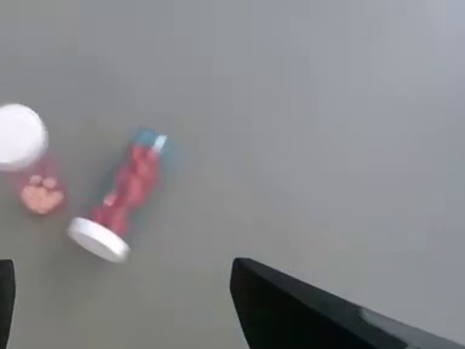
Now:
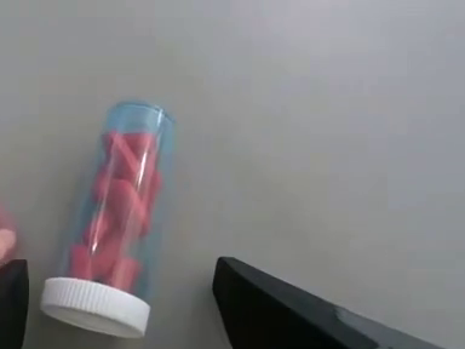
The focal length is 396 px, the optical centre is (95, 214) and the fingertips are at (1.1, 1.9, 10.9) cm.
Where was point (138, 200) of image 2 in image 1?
[139, 187]
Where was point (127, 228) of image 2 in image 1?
[127, 201]
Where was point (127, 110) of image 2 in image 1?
[146, 134]
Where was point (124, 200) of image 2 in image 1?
[129, 186]
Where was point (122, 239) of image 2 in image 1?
[122, 207]
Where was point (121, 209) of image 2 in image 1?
[126, 190]
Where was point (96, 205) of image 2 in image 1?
[112, 185]
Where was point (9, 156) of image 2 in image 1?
[71, 147]
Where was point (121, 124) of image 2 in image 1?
[140, 140]
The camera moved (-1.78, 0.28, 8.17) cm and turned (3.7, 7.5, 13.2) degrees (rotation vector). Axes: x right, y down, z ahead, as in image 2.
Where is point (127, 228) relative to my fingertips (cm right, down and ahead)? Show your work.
Match in image 1: (127, 201)
Lens distortion: small
Without the rotation = (127, 201) rotated by (-3.7, -7.5, -13.2) degrees = (75, 225)
Parallax in x = 75 - 127 = -52 px
Pixels from centre = 75 - 95 = -20 px
Depth = (focal length * move right - pixels from centre * move ahead) / parallax = (396 * (-1.78) - (-20) * 8.17) / (-52) = (-704.88 - (-163.4)) / (-52) = -541.48 / (-52) = 10.4 cm
Right of the camera = (x - centre x) * depth / focal length = (127 - 95) * 10.4 / 396 = 0.8 cm
Down from the camera = (y - centre y) * depth / focal length = (228 - 214) * 10.4 / 396 = 0.4 cm
From the fingertips = (right, down, depth) - fingertips = (0.8, 0.4, 10.4) - (1.1, 1.9, 10.9) = (-0.3, -1.5, -0.5) cm
Between the fingers? maybe
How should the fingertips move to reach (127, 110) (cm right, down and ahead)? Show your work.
Match in image 1: (146, 134)
Lens distortion: small
Without the rotation = (146, 134) rotated by (-3.7, -7.5, -13.2) degrees = (78, 157)
Parallax in x = 78 - 127 = -49 px
Pixels from centre = 78 - 95 = -17 px
Depth = (focal length * move right - pixels from centre * move ahead) / parallax = (396 * (-1.78) - (-17) * 8.17) / (-49) = (-704.88 - (-138.89)) / (-49) = -565.99 / (-49) = 11.6 cm
Right of the camera = (x - centre x) * depth / focal length = (127 - 95) * 11.6 / 396 = 0.9 cm
Down from the camera = (y - centre y) * depth / focal length = (110 - 214) * 11.6 / 396 = -3.0 cm
From the fingertips = (right, down, depth) - fingertips = (0.9, -3.0, 11.6) - (1.1, 1.9, 10.9) = (-0.2, -4.9, 0.7) cm
Between the fingers? no
